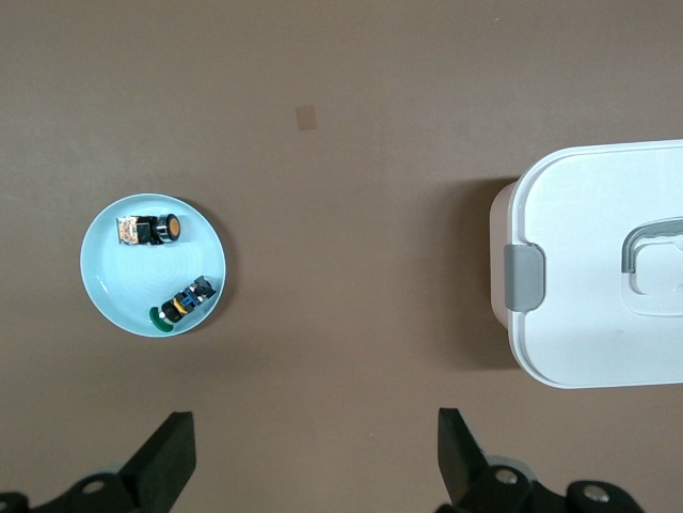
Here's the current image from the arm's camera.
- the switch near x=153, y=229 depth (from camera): 50.8 cm
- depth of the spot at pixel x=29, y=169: 52.4 cm
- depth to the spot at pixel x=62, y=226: 53.4 cm
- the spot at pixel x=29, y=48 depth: 50.5 cm
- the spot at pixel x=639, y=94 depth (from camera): 51.8 cm
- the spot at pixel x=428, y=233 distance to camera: 53.9 cm
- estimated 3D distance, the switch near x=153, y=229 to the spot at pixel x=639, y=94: 63.3 cm
